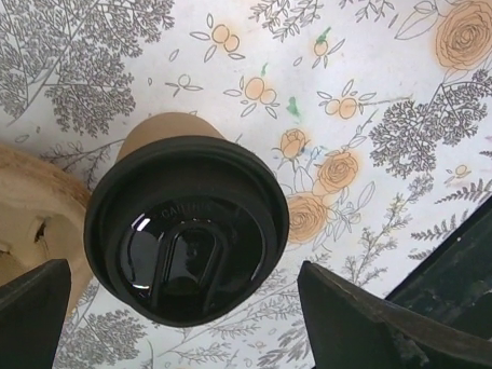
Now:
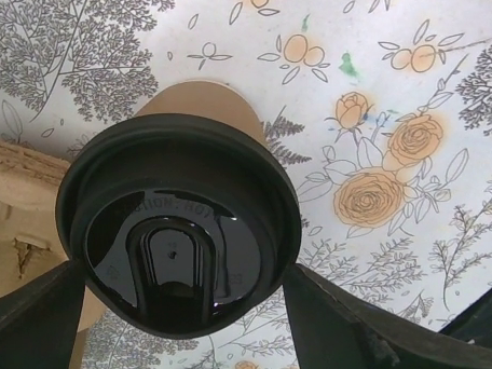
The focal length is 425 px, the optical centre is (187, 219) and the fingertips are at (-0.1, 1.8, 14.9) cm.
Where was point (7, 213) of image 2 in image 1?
out of view
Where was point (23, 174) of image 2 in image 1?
[18, 172]
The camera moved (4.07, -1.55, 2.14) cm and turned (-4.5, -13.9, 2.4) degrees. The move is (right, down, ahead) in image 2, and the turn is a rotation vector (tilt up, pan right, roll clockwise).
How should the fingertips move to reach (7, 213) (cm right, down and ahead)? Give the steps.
Match in image 1: out of view, so can't triangulate
Depth by eye ≈ 24.2 cm
Right of the camera ≈ -10.4 cm
Down from the camera ≈ -0.4 cm
Offset = (right, down, depth) - fingertips = (-10.4, -0.4, 24.2) - (-0.1, 1.8, 14.9) = (-10.3, -2.2, 9.3) cm
Between the fingers? no
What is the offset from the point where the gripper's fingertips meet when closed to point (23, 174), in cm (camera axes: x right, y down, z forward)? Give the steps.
Match in image 1: (18, 172)
Lens distortion: small
Without the rotation = (18, 172) rotated by (4.5, 13.9, -2.4) degrees = (125, 146)
Parallax in x = 125 - 23 = 102 px
Pixels from centre = 125 - 187 = -62 px
Depth = (focal length · move right - pixels from centre · move ahead) / parallax = (425 · 4.07 - (-62) · 2.14) / 102 = (1729.75 - (-132.68)) / 102 = 1862.43 / 102 = 18.3 cm
Right of the camera = (x - centre x) · depth / focal length = (23 - 187) · 18.3 / 425 = -7.1 cm
Down from the camera = (y - centre y) · depth / focal length = (174 - 219) · 18.3 / 425 = -1.9 cm
Offset = (right, down, depth) - fingertips = (-7.1, -1.9, 18.3) - (-0.1, 1.8, 14.9) = (-7.0, -3.7, 3.4) cm
Between the fingers? no
